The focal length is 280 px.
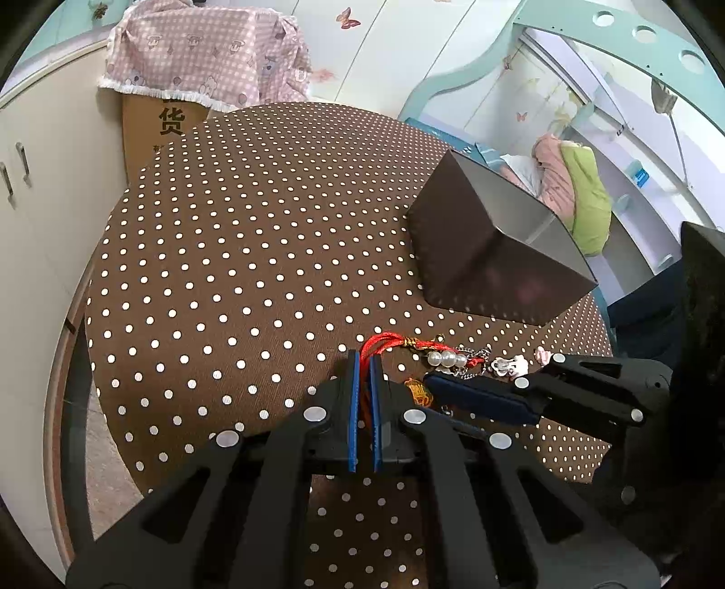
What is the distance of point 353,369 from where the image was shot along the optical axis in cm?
10.4

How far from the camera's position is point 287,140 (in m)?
0.229

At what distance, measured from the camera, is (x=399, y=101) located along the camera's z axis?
1294 mm

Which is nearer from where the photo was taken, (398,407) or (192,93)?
(398,407)

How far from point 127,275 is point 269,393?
0.096 meters

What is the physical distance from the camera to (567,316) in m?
0.255

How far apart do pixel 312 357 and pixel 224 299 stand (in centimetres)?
5.1

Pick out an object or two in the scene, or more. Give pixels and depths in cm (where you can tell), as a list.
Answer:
- round table (254, 254): 14.5 cm
- red cord charm (393, 343)

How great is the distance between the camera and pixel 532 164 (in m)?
1.206

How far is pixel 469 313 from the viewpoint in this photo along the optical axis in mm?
185

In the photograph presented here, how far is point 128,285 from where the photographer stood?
0.337 ft

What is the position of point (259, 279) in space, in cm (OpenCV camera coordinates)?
(-5.3, -0.6, 13.8)

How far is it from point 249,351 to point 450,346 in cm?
11.3

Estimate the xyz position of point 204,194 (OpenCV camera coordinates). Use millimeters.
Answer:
(-104, -64, 155)

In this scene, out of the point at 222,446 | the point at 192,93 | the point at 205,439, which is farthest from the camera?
the point at 192,93

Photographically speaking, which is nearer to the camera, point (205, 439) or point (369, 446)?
point (205, 439)

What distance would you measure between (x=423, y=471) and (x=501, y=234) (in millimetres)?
112

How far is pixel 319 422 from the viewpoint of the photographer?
0.245ft
